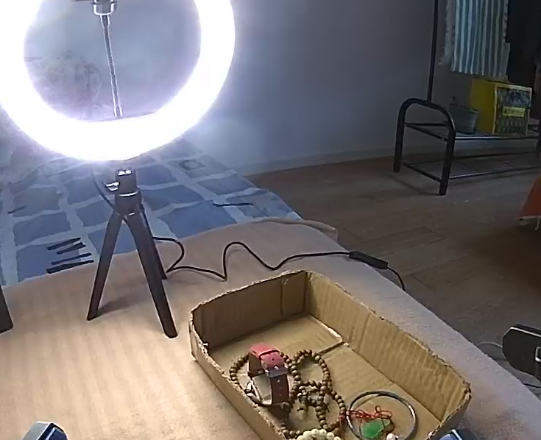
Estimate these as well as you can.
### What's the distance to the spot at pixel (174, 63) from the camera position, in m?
approx. 0.465m

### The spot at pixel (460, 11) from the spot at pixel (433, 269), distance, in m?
approx. 1.226m

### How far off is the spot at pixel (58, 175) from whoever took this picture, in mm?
approx. 1132mm

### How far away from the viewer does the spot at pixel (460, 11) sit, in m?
approx. 1.751m

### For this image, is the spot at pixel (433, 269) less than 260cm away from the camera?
yes

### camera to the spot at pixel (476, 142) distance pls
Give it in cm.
approx. 247.1cm

